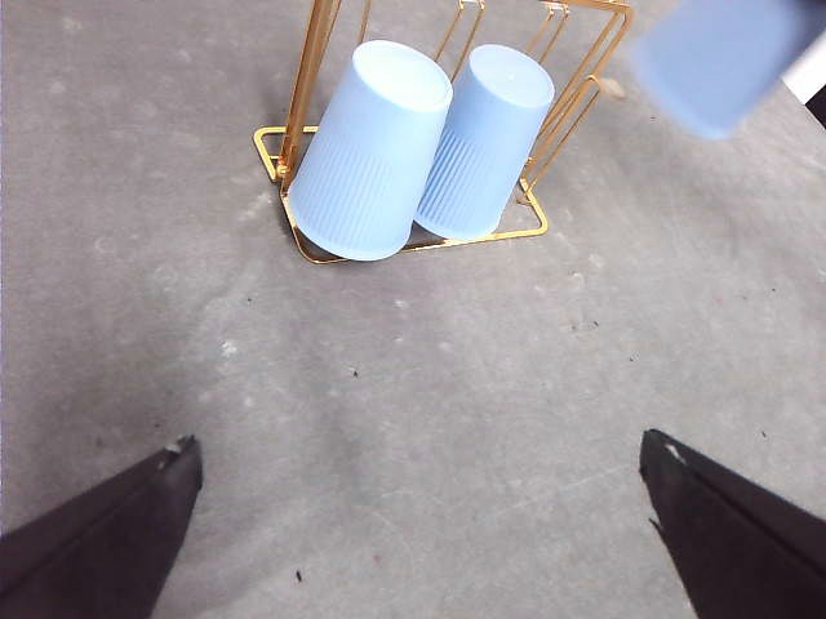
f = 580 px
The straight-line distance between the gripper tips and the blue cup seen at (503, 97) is 26.4 cm.
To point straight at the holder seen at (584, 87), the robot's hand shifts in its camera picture up.
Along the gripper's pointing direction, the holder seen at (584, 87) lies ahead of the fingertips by 33.7 cm.
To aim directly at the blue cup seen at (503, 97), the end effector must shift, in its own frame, up.
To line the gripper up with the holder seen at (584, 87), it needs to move 11.2 cm to the right.
